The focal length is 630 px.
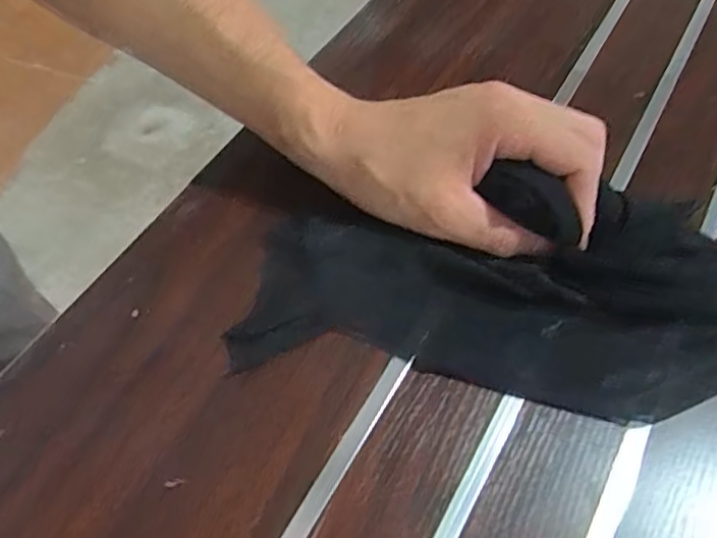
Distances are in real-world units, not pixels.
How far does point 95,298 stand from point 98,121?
57.53 inches

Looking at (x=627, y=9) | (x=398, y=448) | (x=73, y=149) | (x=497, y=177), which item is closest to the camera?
(x=398, y=448)

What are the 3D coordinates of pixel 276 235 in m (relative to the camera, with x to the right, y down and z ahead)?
(-0.041, -0.017, 0.316)

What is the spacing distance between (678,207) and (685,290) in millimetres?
58

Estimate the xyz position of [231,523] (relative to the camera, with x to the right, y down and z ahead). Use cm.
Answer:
(-4.9, 9.9, 24.4)

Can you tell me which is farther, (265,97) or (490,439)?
(265,97)

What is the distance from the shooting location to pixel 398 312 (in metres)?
0.292

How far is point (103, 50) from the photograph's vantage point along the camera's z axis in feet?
5.248

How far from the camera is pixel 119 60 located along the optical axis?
5.169 feet

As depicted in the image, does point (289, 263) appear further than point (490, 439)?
Yes

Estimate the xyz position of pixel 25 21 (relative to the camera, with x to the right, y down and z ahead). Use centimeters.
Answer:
(-88.2, -65.5, 164.8)

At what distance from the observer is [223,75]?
0.298 metres

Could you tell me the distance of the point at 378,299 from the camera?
0.964 ft

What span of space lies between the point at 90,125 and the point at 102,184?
0.845 ft

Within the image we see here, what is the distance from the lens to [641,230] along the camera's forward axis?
0.304 metres

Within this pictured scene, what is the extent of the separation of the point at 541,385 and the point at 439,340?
4.8 centimetres

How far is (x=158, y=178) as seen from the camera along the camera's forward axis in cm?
149.1

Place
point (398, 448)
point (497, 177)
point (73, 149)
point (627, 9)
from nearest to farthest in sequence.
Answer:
point (398, 448), point (497, 177), point (627, 9), point (73, 149)

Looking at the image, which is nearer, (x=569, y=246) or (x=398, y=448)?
(x=398, y=448)

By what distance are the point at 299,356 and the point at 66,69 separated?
1.643 m

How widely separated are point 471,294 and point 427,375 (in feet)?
0.145

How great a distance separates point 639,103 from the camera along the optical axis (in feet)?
1.236

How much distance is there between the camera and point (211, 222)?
1.069 feet
